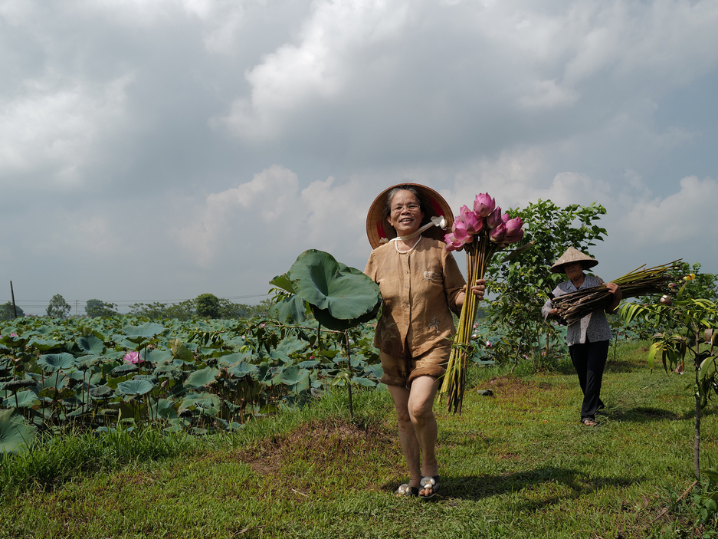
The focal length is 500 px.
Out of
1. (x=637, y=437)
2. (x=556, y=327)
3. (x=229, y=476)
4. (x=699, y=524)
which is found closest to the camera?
(x=699, y=524)

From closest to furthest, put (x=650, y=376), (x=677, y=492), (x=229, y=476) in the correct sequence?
(x=677, y=492) < (x=229, y=476) < (x=650, y=376)

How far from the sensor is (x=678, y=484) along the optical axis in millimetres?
2642

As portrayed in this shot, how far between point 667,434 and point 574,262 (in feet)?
5.80

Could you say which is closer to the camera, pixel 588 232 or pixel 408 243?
pixel 408 243

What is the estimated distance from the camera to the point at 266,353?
6569 millimetres

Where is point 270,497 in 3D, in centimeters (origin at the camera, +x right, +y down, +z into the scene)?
(-54, 140, 303)

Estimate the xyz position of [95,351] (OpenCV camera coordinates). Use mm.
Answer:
(-2721, 852, 5105)

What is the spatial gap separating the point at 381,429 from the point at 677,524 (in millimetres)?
2407

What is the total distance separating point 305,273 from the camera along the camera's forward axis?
306cm

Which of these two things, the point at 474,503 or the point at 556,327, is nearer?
the point at 474,503

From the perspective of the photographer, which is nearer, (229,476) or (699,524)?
(699,524)

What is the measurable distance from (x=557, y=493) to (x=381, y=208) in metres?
2.07

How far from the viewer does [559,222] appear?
7728mm

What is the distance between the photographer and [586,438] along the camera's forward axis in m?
4.23

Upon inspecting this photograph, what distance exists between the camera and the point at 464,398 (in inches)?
250

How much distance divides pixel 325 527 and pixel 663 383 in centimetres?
589

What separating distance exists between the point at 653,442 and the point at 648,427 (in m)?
0.55

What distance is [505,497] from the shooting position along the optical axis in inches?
116

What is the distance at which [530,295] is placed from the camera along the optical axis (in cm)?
798

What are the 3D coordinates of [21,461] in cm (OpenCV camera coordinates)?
(-212, 121, 308)

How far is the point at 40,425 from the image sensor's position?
4056mm

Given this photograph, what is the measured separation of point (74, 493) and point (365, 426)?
2.13 m
